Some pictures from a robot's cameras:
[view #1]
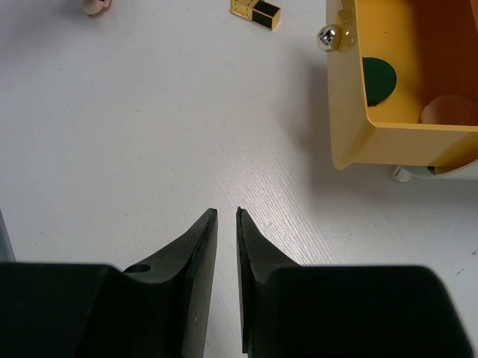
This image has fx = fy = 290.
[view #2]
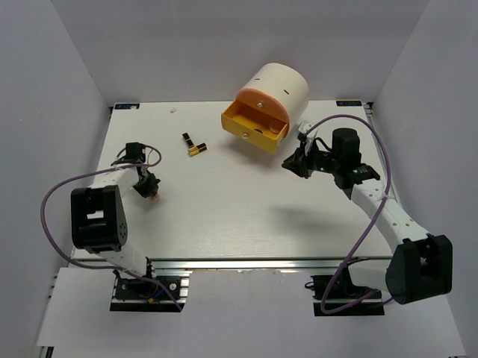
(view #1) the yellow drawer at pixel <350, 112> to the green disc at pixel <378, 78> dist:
3.3 inches.
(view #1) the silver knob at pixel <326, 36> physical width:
0.8 inches.
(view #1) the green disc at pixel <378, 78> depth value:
11.0 inches.
